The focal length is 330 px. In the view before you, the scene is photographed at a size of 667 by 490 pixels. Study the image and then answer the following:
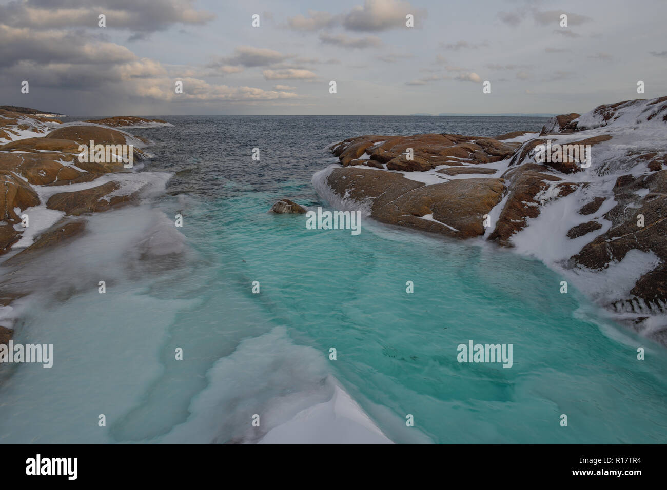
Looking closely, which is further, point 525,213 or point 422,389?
point 525,213

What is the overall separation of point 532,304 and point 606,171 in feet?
22.7

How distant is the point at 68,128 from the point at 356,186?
30115 millimetres

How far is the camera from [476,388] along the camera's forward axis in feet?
21.0

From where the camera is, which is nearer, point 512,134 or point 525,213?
point 525,213

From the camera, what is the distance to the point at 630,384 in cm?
630

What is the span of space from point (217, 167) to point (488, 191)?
82.4 ft

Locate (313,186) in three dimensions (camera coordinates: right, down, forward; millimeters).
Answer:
(-1409, -4086, 23141)

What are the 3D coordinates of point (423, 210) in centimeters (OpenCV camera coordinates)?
(390, -148, 1440)

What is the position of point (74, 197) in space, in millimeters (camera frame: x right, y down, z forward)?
(-13310, -2467, 17109)

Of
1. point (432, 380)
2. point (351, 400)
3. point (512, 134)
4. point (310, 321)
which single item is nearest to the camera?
point (351, 400)

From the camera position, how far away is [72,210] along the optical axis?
16172mm

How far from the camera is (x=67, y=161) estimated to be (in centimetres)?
2122

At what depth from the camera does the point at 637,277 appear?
818 cm

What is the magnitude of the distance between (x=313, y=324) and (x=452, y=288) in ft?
14.0

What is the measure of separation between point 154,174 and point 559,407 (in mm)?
27841

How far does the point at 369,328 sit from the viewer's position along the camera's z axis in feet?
27.3

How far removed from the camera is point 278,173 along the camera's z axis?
28219 mm

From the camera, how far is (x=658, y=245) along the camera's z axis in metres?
8.23

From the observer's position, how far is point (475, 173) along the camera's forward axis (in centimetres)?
1688

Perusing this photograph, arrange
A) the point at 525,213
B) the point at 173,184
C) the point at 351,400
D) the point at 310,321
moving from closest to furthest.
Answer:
1. the point at 351,400
2. the point at 310,321
3. the point at 525,213
4. the point at 173,184

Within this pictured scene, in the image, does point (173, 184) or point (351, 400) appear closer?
point (351, 400)
